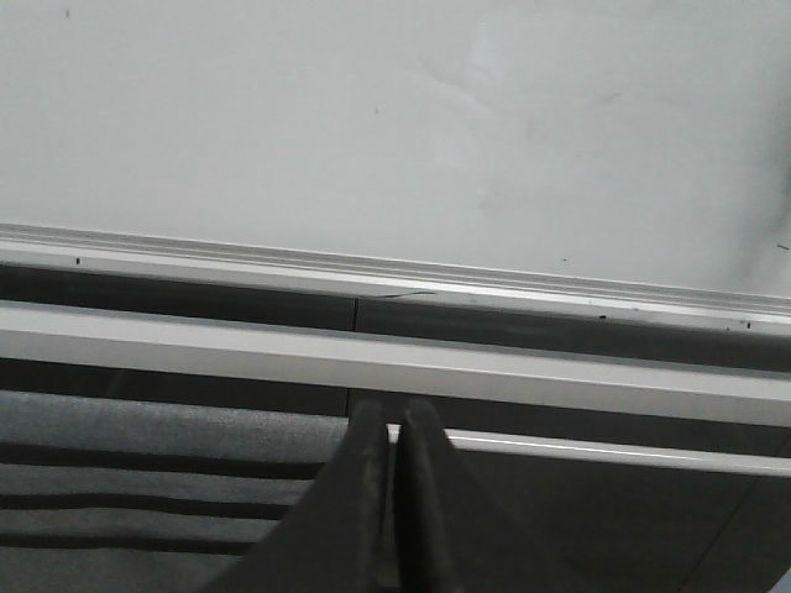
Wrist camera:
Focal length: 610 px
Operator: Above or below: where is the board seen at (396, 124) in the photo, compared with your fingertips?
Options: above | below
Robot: above
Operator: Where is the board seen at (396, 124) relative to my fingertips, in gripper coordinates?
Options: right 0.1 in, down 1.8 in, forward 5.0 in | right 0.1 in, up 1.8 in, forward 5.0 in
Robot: right 0.1 in, up 1.8 in, forward 5.0 in
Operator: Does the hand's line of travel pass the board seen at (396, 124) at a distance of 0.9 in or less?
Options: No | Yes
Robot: No
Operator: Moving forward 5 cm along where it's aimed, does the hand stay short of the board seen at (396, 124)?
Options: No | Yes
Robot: Yes
